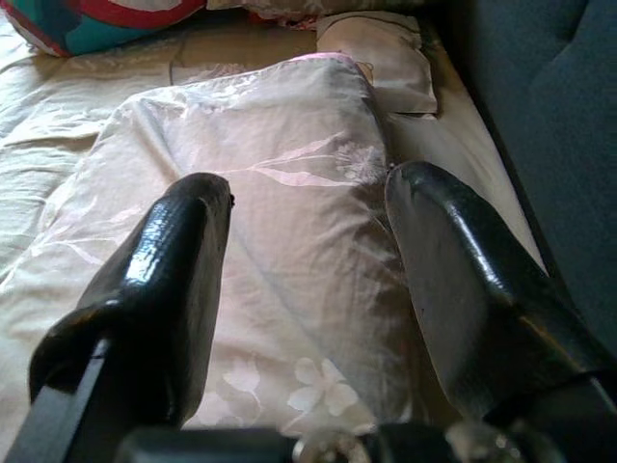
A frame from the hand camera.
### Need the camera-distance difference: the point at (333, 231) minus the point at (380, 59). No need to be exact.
around -29 centimetres

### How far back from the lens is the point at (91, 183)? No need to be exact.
around 42 centimetres

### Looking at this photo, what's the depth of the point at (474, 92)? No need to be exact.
around 58 centimetres

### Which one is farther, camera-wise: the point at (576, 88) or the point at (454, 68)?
the point at (454, 68)

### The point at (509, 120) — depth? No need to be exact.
around 47 centimetres

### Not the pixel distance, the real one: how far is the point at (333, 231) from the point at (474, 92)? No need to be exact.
around 40 centimetres

